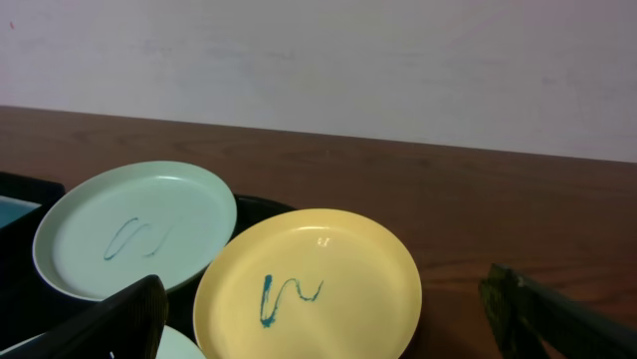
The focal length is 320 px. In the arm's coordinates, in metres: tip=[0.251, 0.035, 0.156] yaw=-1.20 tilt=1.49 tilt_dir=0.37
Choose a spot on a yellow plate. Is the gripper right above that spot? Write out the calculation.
Yellow plate: at (310, 284)
Spot straight below the gripper: below the picture
Error right in the picture ≈ -0.002 m
Error up in the picture ≈ 0.137 m
Picture right, in the arm's axes = (cos(yaw), sin(yaw)) = (cos(-1.20), sin(-1.20)) = (0.362, -0.932)
Picture up, in the arm's axes = (-sin(yaw), cos(yaw)) = (0.932, 0.362)
Move = error right * picture right + error up * picture up = -0.002 * (0.362, -0.932) + 0.137 * (0.932, 0.362) = (0.127, 0.051) m
New position = tip + move = (0.251, 0.035) + (0.127, 0.051) = (0.378, 0.086) m
Length of the move = sqrt(0.127^2 + 0.051^2) = 0.137 m
Lined up (within 0.02 m)? 0.137 >= 0.02, so no
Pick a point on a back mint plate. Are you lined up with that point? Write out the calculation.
Back mint plate: at (134, 239)
Spot straight below the gripper: below the picture
Error right in the picture ≈ -0.180 m
Error up in the picture ≈ 0.187 m
Picture right, in the arm's axes = (cos(yaw), sin(yaw)) = (cos(-1.20), sin(-1.20)) = (0.362, -0.932)
Picture up, in the arm's axes = (-sin(yaw), cos(yaw)) = (0.932, 0.362)
Move = error right * picture right + error up * picture up = -0.180 * (0.362, -0.932) + 0.187 * (0.932, 0.362) = (0.109, 0.235) m
New position = tip + move = (0.251, 0.035) + (0.109, 0.235) = (0.360, 0.270) m
Length of the move = sqrt(0.109^2 + 0.235^2) = 0.259 m
Lined up (within 0.02 m)? 0.259 >= 0.02, so no
